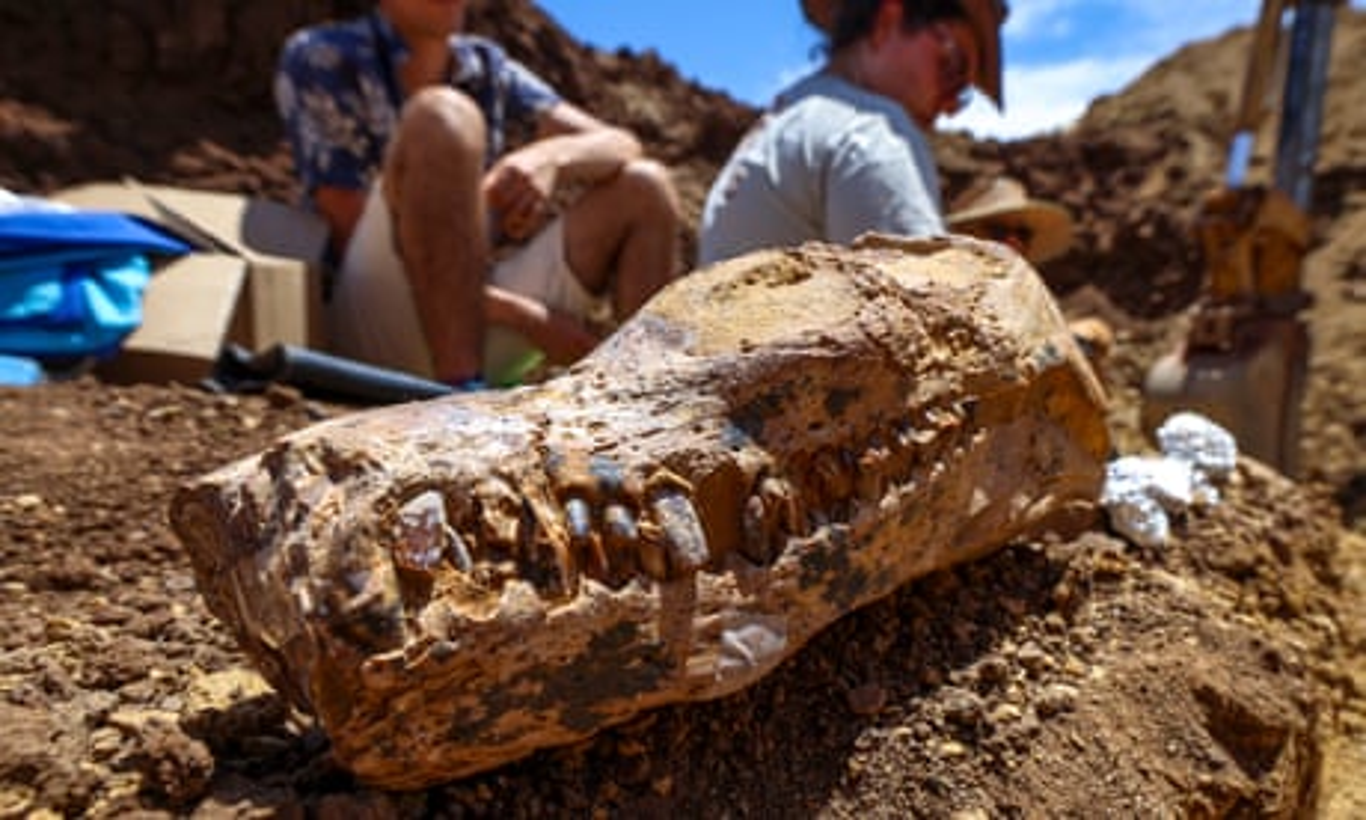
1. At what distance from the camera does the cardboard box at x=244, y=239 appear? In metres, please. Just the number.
2.959
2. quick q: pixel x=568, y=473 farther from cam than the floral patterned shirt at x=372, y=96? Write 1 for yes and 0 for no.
0
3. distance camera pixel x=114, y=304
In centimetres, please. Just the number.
265.9
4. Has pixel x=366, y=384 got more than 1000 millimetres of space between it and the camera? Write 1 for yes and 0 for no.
1
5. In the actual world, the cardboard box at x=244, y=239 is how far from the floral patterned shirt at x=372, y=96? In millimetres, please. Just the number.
309
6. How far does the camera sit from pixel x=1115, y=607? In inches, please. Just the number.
83.0
